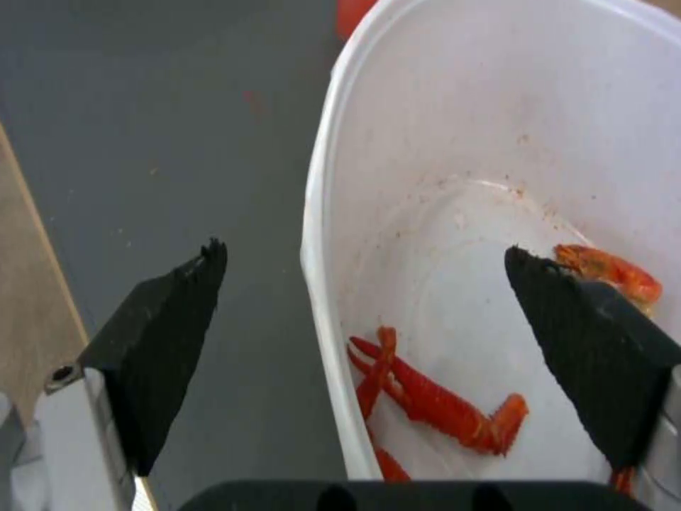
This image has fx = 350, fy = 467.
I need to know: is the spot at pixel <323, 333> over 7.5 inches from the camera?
no
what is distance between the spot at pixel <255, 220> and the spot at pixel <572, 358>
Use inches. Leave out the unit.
6
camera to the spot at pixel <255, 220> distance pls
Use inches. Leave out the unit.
8
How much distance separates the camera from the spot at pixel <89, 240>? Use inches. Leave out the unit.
7
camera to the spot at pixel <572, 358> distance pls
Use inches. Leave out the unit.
4
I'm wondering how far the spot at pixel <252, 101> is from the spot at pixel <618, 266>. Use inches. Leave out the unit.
9
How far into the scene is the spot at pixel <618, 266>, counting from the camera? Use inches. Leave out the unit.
8
